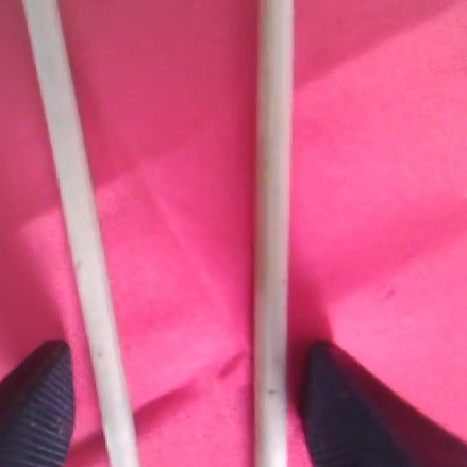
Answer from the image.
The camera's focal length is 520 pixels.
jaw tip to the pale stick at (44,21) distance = 85 millimeters
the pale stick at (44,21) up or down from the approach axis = up
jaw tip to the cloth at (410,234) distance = 58 millimeters
